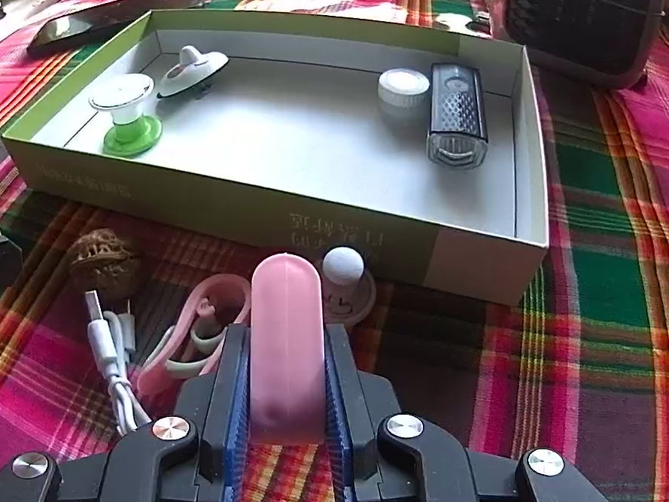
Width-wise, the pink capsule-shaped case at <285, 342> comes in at 1.7 centimeters.
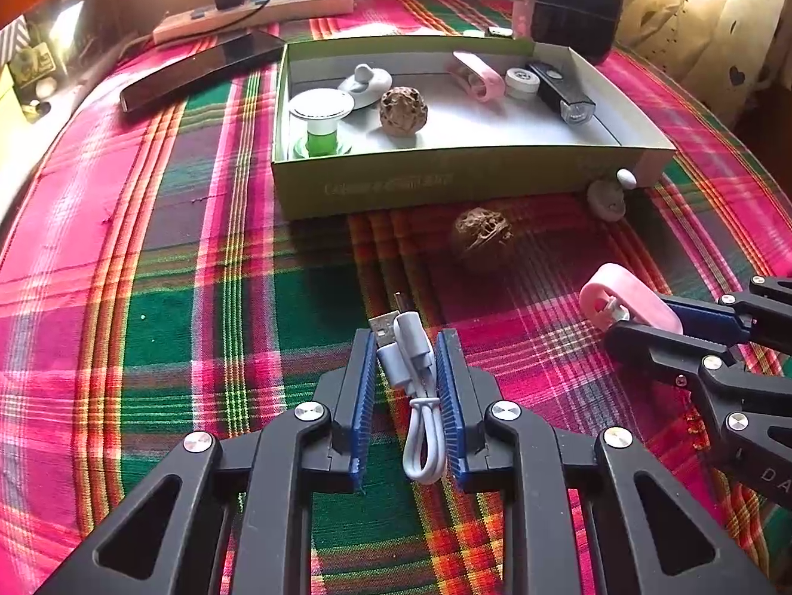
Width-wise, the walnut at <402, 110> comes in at 2.8 centimeters.
